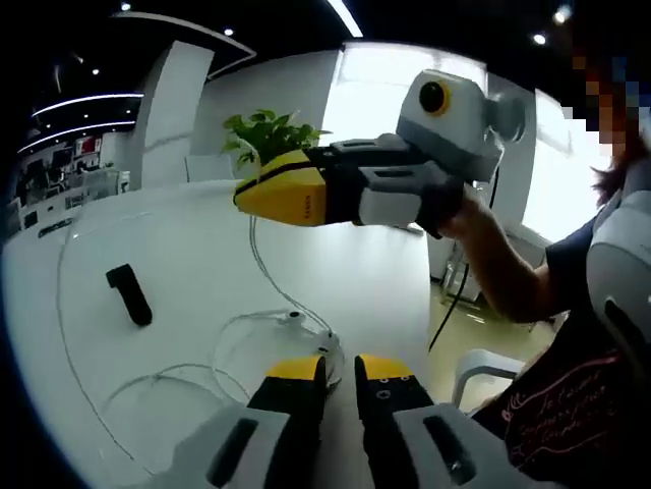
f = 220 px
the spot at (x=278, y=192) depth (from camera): 0.102 m.
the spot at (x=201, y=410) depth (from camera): 0.073 m.
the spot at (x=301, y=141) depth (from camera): 0.730 m.
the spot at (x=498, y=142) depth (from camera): 0.097 m.
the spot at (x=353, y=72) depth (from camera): 1.782 m.
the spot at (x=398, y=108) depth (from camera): 1.780 m.
